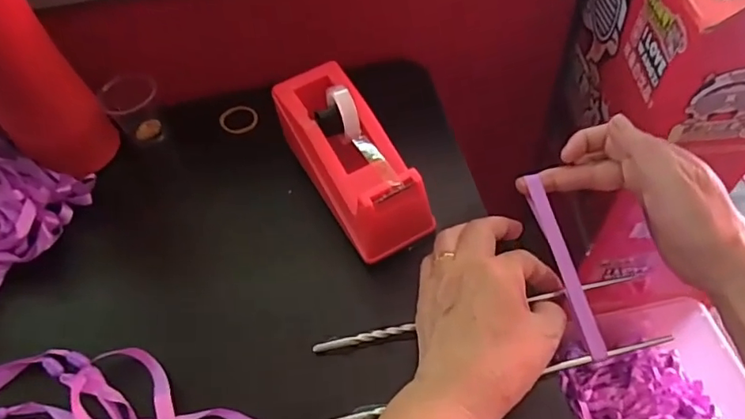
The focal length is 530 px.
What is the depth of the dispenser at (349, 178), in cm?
39.6
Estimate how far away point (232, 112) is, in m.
0.49
